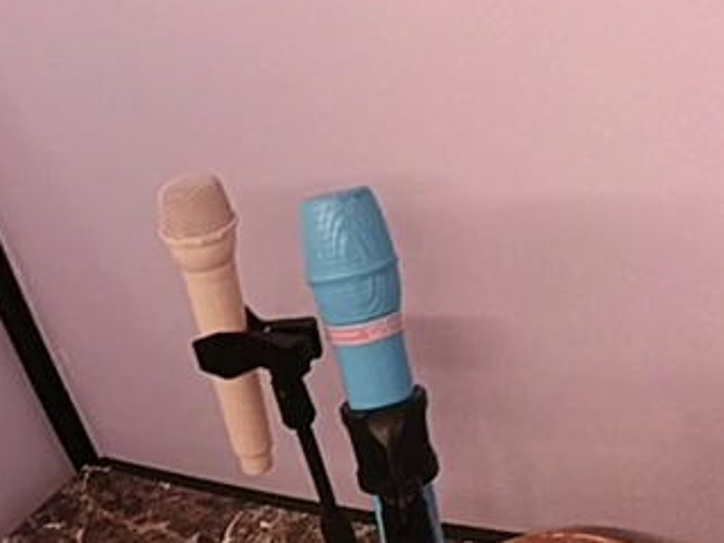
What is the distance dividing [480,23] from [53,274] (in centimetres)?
59.4

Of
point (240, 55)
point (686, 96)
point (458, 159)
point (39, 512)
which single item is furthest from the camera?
point (39, 512)

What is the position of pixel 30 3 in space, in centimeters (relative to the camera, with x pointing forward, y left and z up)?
(67.6, 31.8, 26.4)

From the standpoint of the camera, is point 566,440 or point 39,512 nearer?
point 566,440

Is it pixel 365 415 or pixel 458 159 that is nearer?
pixel 365 415

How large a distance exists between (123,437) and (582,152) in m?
0.70

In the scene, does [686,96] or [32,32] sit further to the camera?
[32,32]

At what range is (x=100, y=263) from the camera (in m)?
0.81

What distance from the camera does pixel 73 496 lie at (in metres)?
0.91

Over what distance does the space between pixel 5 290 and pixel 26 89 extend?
289 mm

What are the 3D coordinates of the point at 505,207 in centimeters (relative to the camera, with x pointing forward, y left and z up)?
(56.8, -10.7, 4.7)

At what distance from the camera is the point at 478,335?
2.070 feet

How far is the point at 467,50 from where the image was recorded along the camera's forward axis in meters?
0.52

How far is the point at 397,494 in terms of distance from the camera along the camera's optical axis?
0.36 metres

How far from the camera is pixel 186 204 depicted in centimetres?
45.7

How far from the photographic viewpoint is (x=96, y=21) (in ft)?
2.14

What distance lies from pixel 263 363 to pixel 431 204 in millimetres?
186

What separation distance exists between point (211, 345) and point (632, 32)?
0.34 meters

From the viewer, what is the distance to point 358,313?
0.36m

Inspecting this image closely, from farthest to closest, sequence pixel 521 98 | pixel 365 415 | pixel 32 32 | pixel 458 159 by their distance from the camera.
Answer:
pixel 32 32 > pixel 458 159 > pixel 521 98 > pixel 365 415

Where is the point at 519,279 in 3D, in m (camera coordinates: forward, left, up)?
(0.591, -0.121, -0.006)

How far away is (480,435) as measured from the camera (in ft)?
2.23

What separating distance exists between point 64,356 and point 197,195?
56.8 centimetres
